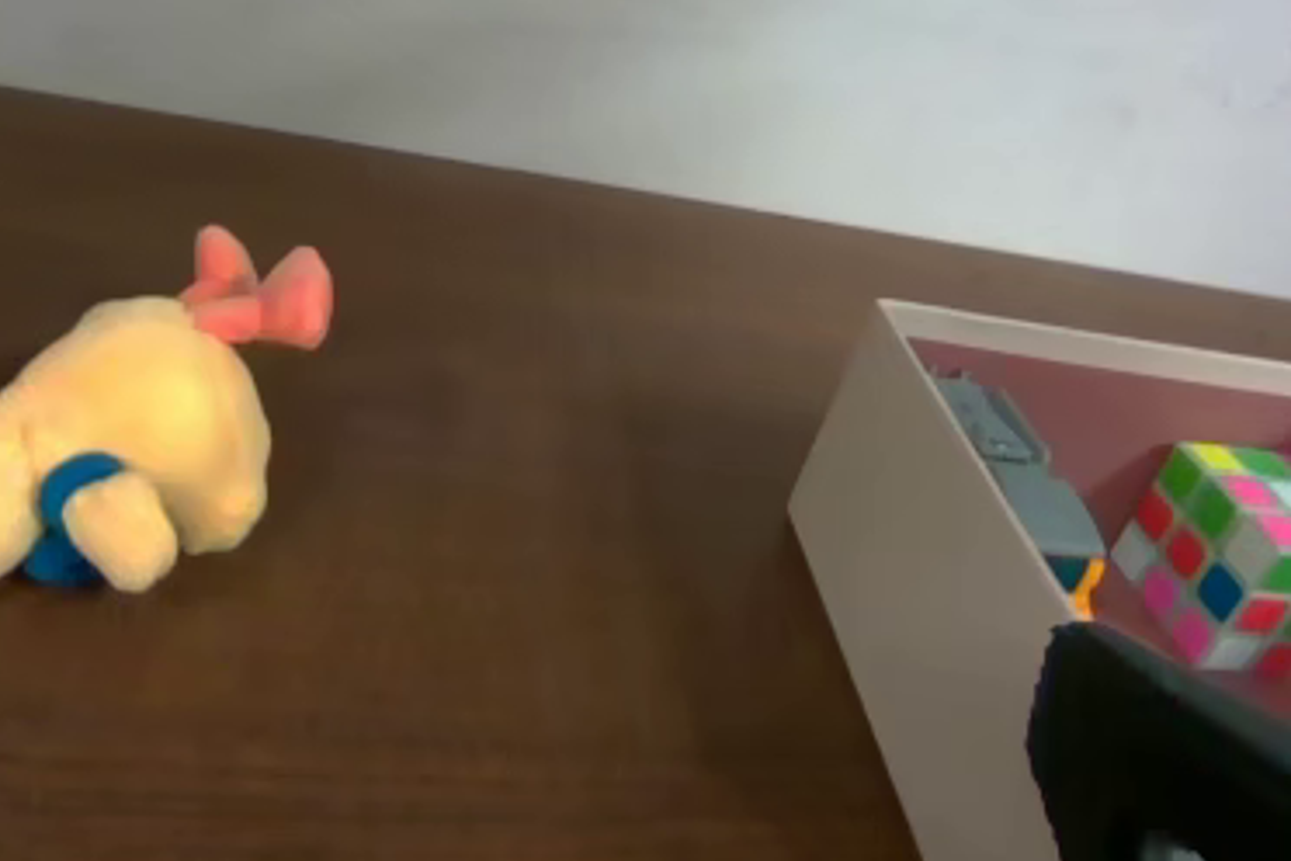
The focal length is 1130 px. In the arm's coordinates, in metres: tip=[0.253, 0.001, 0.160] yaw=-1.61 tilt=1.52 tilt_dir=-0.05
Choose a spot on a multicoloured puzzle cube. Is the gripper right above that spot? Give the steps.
Multicoloured puzzle cube: at (1275, 571)
Where the gripper would land: below the image
Offset right in the image: about 0.277 m
Offset up in the image: about 0.203 m
Image right, in the arm's axes = (cos(yaw), sin(yaw)) = (cos(-1.61), sin(-1.61)) = (-0.039, -0.999)
Image up, in the arm's axes = (-sin(yaw), cos(yaw)) = (0.999, -0.039)
Move = offset right * image right + offset up * image up = 0.277 * (-0.039, -0.999) + 0.203 * (0.999, -0.039) = (0.192, -0.285) m
New position = tip + move = (0.253, 0.001) + (0.192, -0.285) = (0.445, -0.284) m
Distance to move = sqrt(0.192^2 + (-0.285)^2) = 0.344 m
Lined up (within 0.02 m)? 0.344 >= 0.02, so no
